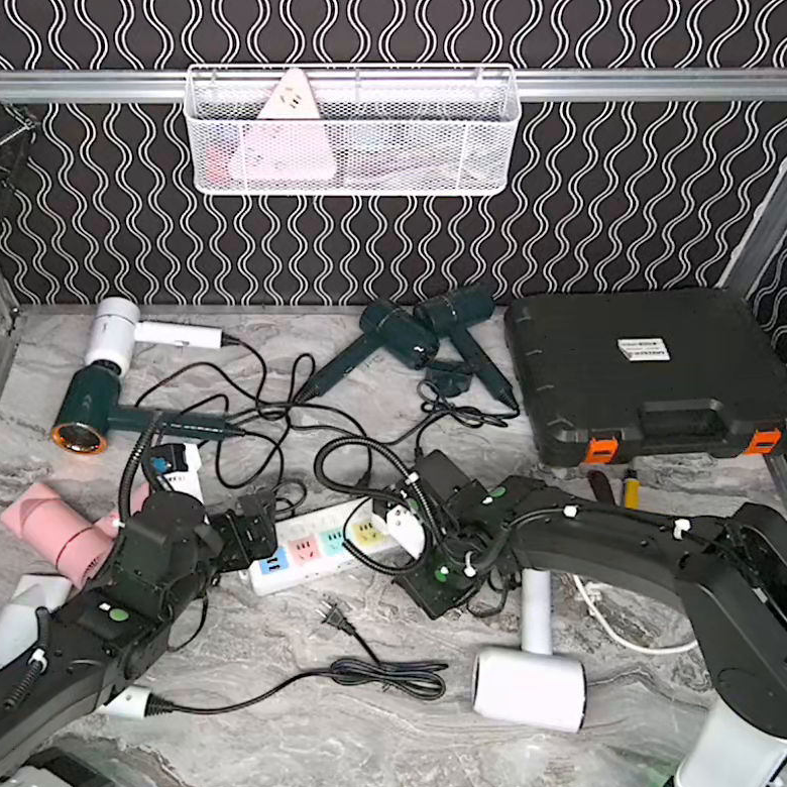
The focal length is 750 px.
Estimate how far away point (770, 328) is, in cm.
113.3
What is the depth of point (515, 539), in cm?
64.0
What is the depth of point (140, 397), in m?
1.12
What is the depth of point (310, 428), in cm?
108.3
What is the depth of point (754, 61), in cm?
94.9
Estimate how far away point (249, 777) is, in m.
0.80
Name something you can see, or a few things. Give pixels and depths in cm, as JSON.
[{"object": "black cable front left dryer", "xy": [418, 680], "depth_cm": 85.3}, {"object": "black plastic tool case", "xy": [607, 375], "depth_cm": 106.9}, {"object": "pink triangle card", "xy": [289, 140], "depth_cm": 88.5}, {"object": "small white hair dryer", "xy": [116, 330], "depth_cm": 113.6}]
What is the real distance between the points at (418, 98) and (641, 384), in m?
0.50
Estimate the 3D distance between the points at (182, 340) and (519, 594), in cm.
61.4
